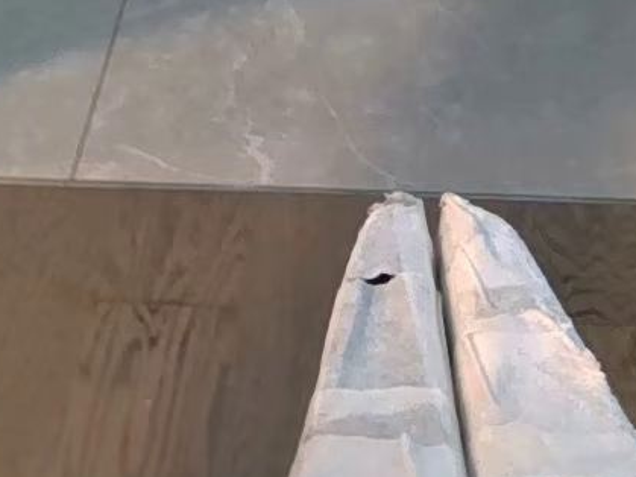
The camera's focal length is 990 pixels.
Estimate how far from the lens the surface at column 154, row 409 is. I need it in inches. around 32.2 in
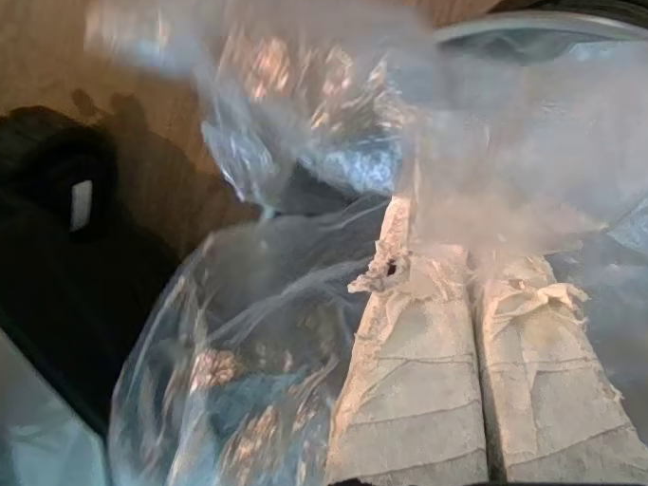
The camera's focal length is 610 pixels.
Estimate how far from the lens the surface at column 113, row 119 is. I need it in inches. around 25.0 in
